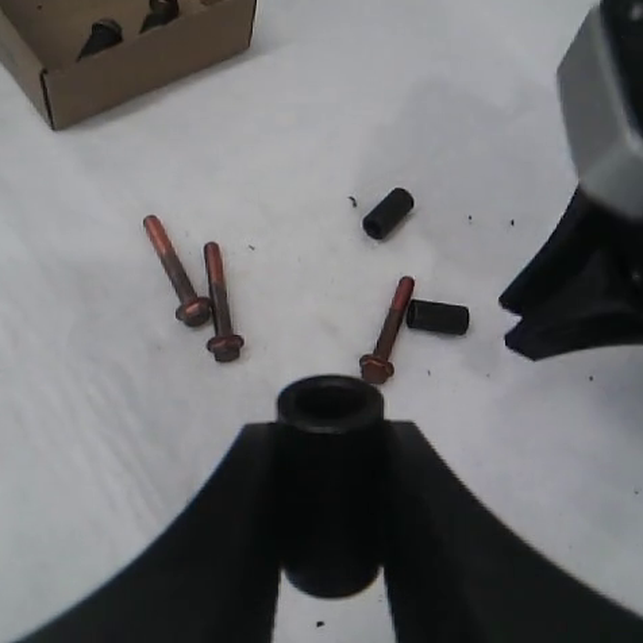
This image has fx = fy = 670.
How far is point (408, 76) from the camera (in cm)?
49.3
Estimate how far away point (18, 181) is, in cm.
38.4
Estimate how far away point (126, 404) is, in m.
0.341
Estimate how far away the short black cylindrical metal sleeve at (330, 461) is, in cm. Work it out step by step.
Physical size ≈ 3.7 cm
Edge pixels: (330, 376), (330, 599)
Apparent size = 599 - 376 = 223 px
Distance = focal length * physical size / apparent size = 670 * 3.7 / 223 = 11.1 cm
